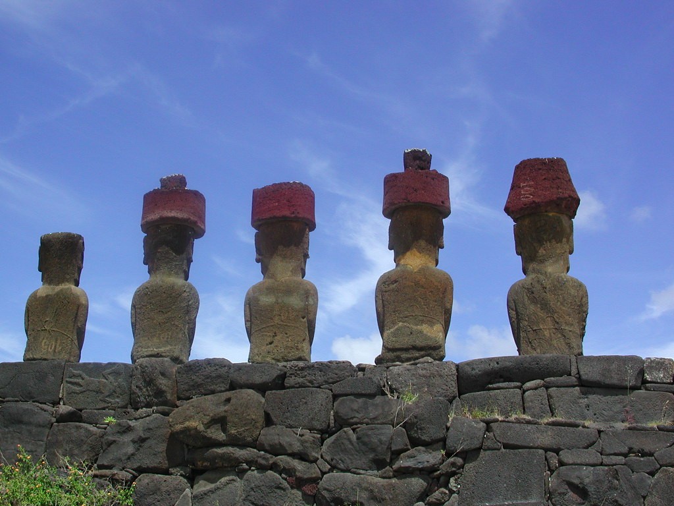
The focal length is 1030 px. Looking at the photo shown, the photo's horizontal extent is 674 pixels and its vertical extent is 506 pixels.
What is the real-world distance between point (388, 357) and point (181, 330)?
1.95 m

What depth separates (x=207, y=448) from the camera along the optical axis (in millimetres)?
8695

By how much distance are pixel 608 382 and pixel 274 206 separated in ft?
11.3

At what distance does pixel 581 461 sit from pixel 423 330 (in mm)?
1732

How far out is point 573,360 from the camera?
8383 millimetres

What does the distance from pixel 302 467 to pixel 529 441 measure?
185 centimetres

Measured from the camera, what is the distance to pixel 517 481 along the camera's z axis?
7.95 m

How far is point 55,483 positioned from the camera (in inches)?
340

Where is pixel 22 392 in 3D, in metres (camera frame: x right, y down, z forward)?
(-2.85, 1.26, 9.27)

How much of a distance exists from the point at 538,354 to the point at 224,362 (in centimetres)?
269

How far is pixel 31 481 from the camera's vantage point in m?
8.67

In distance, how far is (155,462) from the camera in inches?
345

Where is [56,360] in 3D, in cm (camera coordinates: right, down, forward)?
(-256, 98, 935)

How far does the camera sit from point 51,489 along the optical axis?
337 inches

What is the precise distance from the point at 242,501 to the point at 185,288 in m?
2.13

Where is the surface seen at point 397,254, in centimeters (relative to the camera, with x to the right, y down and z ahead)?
(55, 2, 939)

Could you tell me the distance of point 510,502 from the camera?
7.88m

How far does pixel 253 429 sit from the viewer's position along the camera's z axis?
863 centimetres
